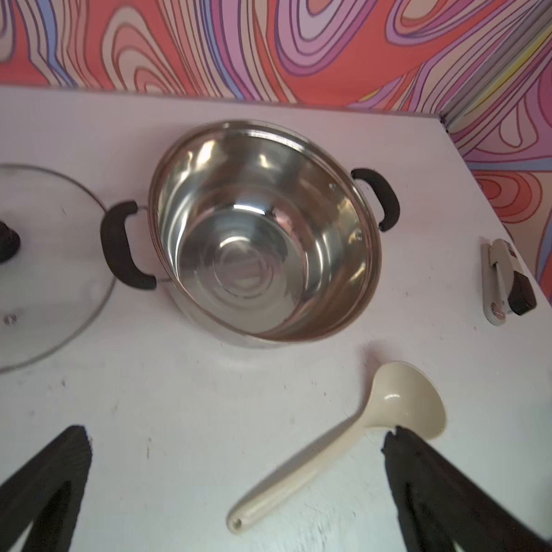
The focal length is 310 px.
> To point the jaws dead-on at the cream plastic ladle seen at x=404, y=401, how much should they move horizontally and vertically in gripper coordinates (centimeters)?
It's 22.4 centimeters right and 24.7 centimeters down in the gripper's frame.
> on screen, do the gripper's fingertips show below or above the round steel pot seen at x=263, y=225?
The gripper's fingertips appear below the round steel pot seen at x=263, y=225 in the image.
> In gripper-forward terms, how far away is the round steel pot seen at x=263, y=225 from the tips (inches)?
15.1 inches more.
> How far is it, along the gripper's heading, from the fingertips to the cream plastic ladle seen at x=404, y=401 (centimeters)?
Around 23.7 centimeters forward.
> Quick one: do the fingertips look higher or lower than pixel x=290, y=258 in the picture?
The fingertips are lower in the picture.
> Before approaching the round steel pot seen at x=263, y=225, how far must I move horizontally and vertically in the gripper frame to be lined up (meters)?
The sideways and vertical offset from the gripper's axis to the round steel pot seen at x=263, y=225 is 0.037 meters right and 0.064 meters down.
